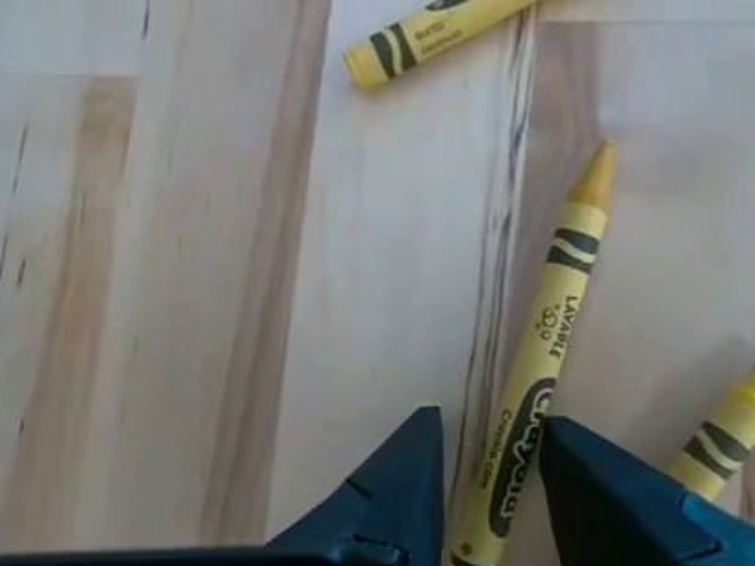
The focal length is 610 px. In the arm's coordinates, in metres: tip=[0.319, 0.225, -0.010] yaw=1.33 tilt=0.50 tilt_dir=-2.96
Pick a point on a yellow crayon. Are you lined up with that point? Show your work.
Yellow crayon: pixel (538, 353)
Spot straight below the gripper: (508, 437)
Offset right in the image ~ 0.006 m
Offset up in the image ~ 0.015 m
Image right, in the arm's axes = (cos(yaw), sin(yaw)) = (cos(1.33), sin(1.33)) = (0.238, 0.971)
Image up, in the arm's axes = (-sin(yaw), cos(yaw)) = (-0.971, 0.238)
Move = offset right * image right + offset up * image up = 0.006 * (0.238, 0.971) + 0.015 * (-0.971, 0.238) = (-0.013, 0.009) m
Target = tip + move = (0.319, 0.225) + (-0.013, 0.009) = (0.306, 0.234) m
Length of the move = sqrt((-0.013)**2 + 0.009**2) = 0.016 m
Lined up (within 0.02 m)? 0.016 < 0.02, so yes
